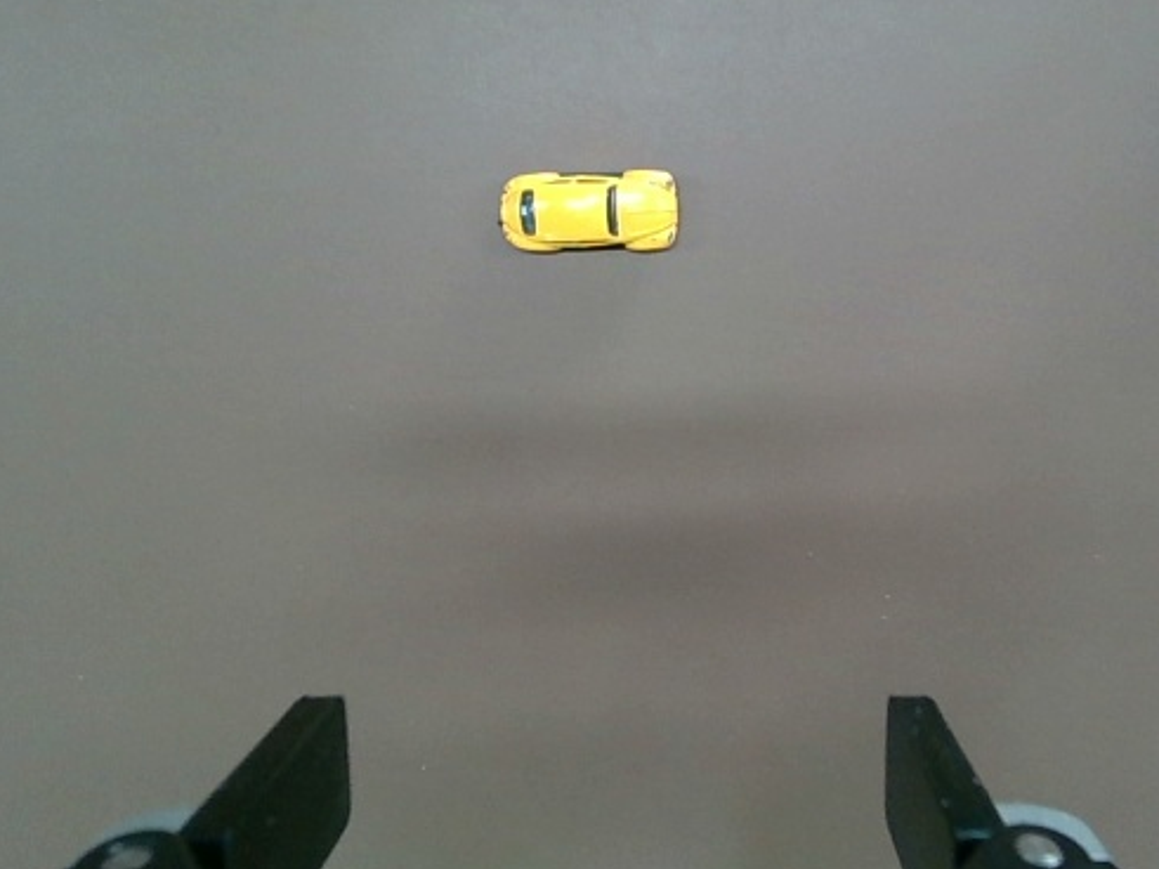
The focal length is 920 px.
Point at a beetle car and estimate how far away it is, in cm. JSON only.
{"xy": [553, 211], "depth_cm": 53.2}
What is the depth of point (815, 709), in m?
0.63
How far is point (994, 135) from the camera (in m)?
0.55
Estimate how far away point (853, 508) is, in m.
0.60
